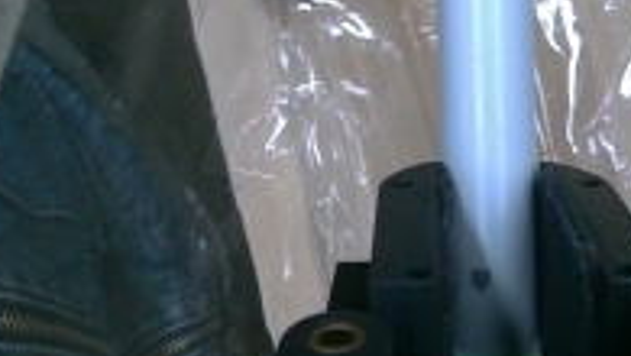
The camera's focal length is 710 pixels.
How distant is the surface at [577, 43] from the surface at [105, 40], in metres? ~0.233 m.
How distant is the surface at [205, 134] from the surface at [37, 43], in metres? ~0.098 m.
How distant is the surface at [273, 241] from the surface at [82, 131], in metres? ~0.126 m.
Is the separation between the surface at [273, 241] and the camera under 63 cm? Yes.
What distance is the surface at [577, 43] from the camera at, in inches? ~11.1 in.
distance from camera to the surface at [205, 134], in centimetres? ~35.8 cm.
